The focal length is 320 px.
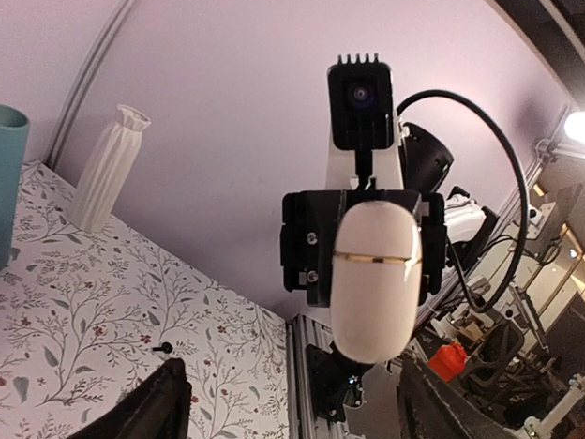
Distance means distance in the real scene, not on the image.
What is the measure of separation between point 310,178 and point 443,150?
44.7cm

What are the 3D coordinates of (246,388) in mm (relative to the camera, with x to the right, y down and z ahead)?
(-74, 269, 458)

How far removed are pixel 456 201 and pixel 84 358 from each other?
1.843 ft

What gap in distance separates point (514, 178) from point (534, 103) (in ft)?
0.69

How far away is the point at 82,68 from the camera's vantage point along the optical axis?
552mm

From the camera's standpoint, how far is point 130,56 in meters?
0.58

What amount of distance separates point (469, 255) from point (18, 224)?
75.3 centimetres

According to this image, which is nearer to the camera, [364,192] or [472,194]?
[364,192]

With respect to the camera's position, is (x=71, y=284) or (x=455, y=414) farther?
(x=71, y=284)

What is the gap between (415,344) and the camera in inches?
42.53

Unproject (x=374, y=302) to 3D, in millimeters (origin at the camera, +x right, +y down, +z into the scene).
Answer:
(19, 20, 72)

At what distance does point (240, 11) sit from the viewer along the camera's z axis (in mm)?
561

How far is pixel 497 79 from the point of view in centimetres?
61.1

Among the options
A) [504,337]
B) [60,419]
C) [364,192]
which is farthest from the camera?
[504,337]

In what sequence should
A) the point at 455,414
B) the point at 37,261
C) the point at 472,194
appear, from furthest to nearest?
the point at 472,194
the point at 37,261
the point at 455,414

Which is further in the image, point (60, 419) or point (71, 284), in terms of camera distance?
point (71, 284)

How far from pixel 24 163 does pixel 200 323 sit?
0.53m

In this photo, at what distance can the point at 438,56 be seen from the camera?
1.961ft

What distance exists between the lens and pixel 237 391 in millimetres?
443

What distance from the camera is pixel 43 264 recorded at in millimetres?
389

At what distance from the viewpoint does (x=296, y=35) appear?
0.58 metres

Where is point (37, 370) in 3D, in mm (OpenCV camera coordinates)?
(-293, 175, 260)

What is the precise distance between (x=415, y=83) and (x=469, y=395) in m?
2.79
